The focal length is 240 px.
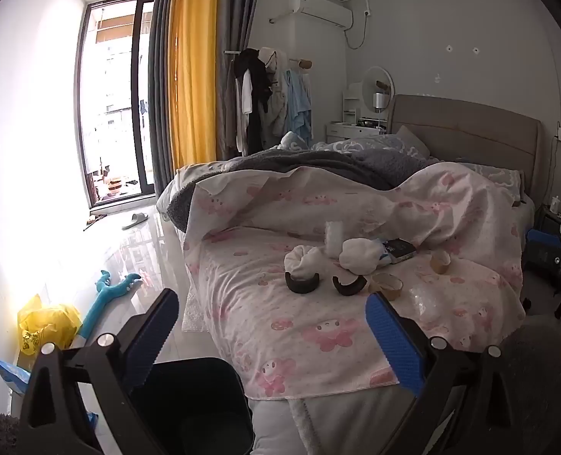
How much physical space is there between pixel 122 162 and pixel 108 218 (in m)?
1.129

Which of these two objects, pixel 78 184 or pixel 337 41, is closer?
pixel 78 184

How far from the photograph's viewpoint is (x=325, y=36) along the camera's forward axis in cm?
212.9

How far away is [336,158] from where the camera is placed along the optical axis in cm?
63.0

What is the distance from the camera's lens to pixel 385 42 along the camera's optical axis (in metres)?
1.806

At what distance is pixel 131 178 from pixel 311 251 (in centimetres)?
311.0

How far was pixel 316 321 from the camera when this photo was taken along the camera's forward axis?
0.281 meters

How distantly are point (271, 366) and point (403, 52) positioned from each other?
9.179ft

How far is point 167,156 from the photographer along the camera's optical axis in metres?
1.784

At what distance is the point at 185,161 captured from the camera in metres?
1.918

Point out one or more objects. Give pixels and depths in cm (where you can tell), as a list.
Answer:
- brown tape roll (386,284): 32.2 cm
- yellow bag (44,325)
- clothes rack (268,103): 202.7 cm
- blue toy (108,297): 83.9 cm
- dark bin (196,404): 44.3 cm
- pink-patterned bed sheet (272,316): 30.0 cm

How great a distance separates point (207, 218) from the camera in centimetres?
47.4

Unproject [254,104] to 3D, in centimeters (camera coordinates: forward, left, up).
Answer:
(178.4, 21.2, 103.5)

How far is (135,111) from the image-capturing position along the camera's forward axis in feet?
5.715

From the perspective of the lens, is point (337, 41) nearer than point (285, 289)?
No

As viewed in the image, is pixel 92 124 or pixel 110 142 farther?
pixel 110 142

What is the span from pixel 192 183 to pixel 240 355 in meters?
0.368

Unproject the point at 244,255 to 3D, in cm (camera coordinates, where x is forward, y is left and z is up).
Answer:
(44.2, 6.8, -5.3)
